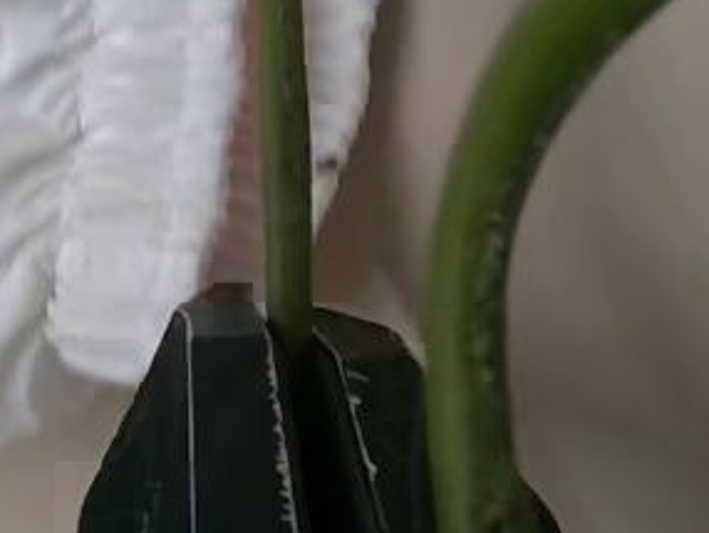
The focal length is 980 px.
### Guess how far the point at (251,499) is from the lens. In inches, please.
2.4 in.

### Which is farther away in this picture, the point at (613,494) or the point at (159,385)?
The point at (613,494).

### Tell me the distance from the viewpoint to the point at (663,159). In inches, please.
4.2 in.

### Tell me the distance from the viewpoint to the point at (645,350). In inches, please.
4.5 in.

